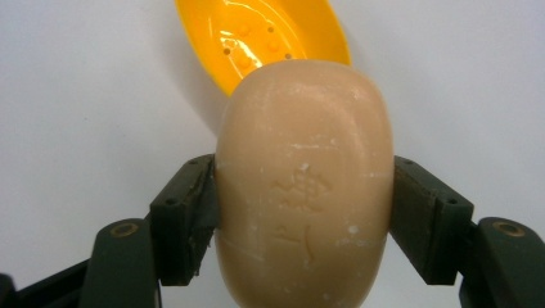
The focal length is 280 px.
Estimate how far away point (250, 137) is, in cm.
7.7
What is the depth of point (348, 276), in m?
0.079
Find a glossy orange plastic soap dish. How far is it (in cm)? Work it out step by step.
Position in the image: (262, 39)
Opposite edges: (194, 49), (333, 14)
Span in the image = √((333 − 194)² + (49 − 14)²) = 143 px
True span ≈ 8.3 cm
Depth = focal length × true span / span in the image = 280 × 8.3 / 143 = 16.3 cm
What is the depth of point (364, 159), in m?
0.076
